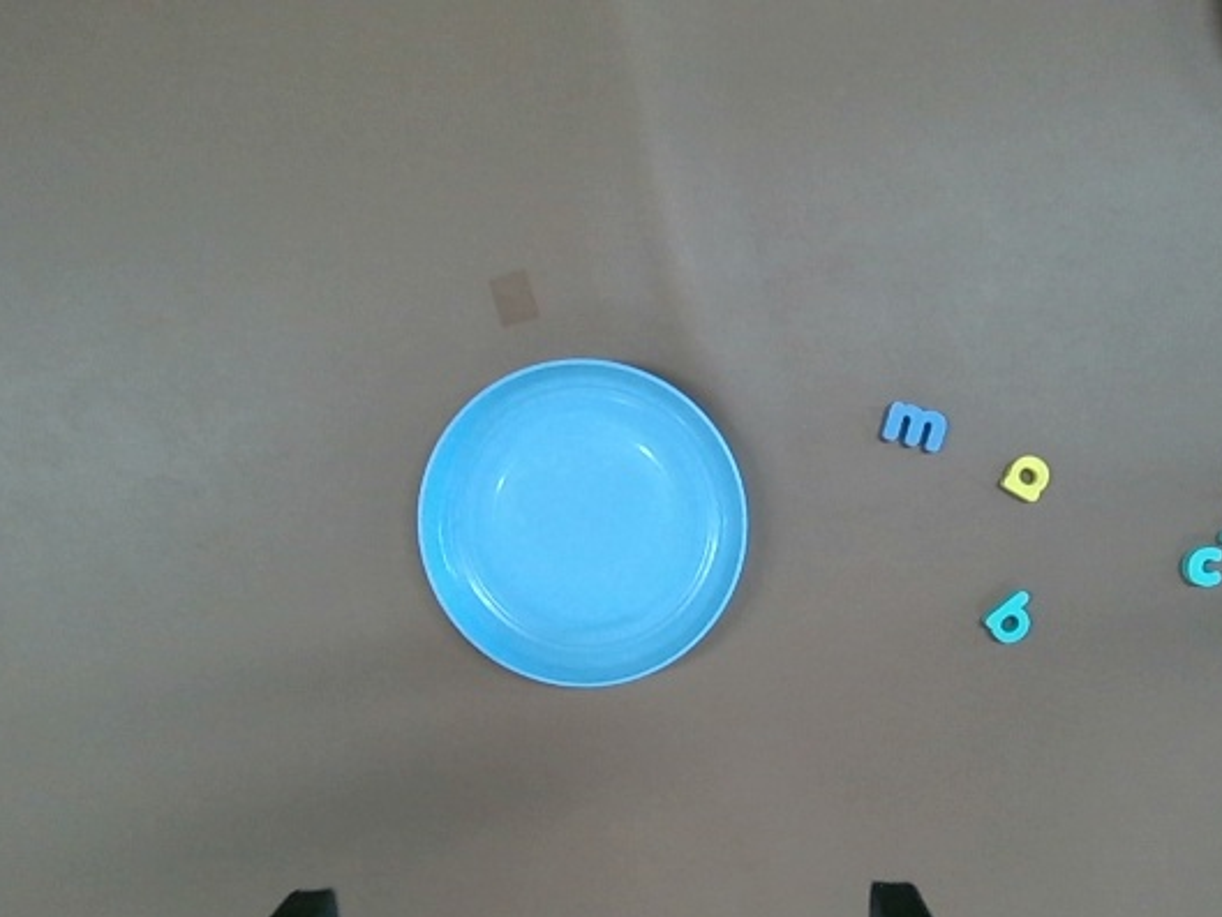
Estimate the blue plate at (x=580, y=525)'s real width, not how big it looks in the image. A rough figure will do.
Something like 20 centimetres.
